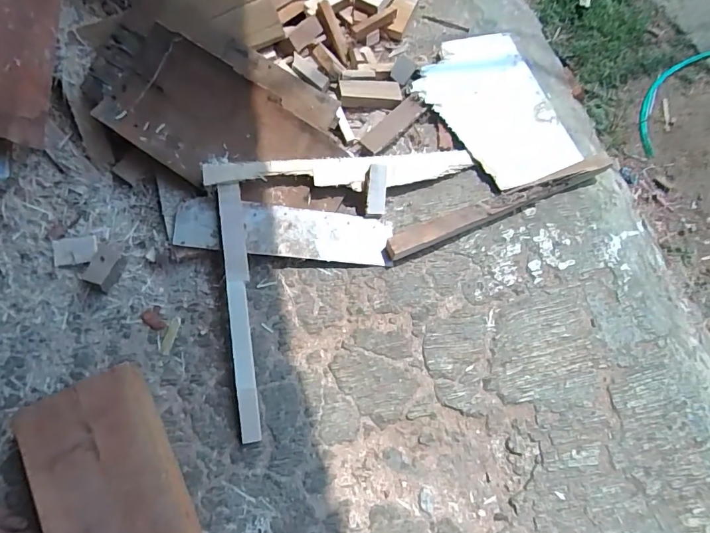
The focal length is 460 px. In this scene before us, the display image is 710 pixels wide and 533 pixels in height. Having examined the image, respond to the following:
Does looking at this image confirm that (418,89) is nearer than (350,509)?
No

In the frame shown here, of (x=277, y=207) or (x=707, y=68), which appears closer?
(x=277, y=207)

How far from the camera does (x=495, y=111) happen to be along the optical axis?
875 millimetres

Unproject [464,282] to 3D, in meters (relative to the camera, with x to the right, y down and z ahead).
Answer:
(0.182, 0.027, 0.765)

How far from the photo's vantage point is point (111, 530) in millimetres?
562

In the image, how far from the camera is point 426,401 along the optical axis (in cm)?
69.6

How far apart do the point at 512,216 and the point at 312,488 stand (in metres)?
0.542

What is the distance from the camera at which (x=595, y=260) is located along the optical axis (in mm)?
790

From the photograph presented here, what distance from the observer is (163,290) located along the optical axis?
0.733 metres

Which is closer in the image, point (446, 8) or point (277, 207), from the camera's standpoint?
point (277, 207)

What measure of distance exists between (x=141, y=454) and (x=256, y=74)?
2.009 ft

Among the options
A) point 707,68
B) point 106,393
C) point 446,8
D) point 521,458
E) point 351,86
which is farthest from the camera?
point 707,68

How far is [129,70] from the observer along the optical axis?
739mm

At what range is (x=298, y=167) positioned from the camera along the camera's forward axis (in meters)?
0.758

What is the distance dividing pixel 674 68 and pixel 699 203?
0.358 metres

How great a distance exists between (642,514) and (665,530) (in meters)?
0.033

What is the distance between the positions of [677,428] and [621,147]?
1.990 feet

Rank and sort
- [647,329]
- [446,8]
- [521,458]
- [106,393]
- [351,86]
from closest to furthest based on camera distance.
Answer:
[106,393] → [521,458] → [647,329] → [351,86] → [446,8]

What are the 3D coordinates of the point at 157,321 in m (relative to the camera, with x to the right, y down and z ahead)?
(-0.307, 0.086, 0.717)

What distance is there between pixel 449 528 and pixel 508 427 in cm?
16.3

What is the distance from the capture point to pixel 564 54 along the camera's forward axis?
43.30 inches

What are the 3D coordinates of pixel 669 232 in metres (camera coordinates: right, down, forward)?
(0.641, -0.070, 0.943)

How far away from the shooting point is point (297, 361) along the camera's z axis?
71.6cm
